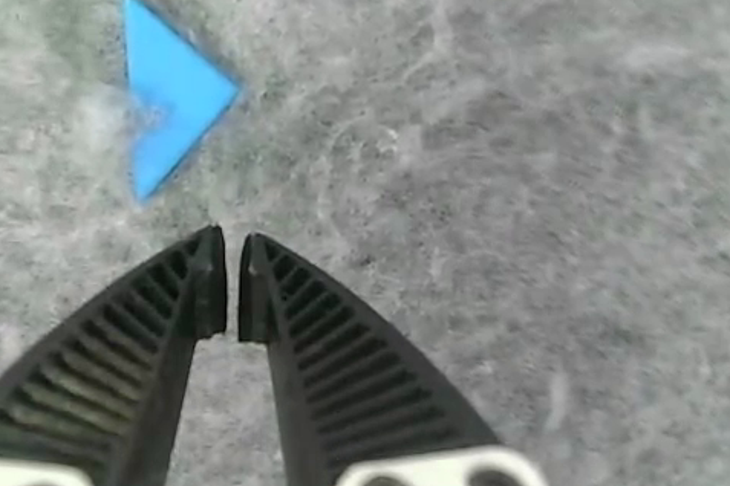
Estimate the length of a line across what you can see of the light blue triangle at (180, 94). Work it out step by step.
Actual span ≈ 2.4 cm
Opposite edges: (133, 97), (237, 91)
Span in pixels = √((237 - 133)² + (97 - 91)²) = 104 px
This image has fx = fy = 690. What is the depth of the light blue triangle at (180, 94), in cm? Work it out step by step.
Depth = focal length · actual span / span in pixels = 690 · 2.4 / 104 = 15.9 cm
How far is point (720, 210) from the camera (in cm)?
16.6
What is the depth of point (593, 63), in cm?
16.4
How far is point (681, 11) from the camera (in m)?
0.17
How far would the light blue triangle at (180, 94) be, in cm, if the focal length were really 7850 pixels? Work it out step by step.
Depth = focal length · actual span / span in pixels = 7850 · 2.4 / 104 = 181.2 cm
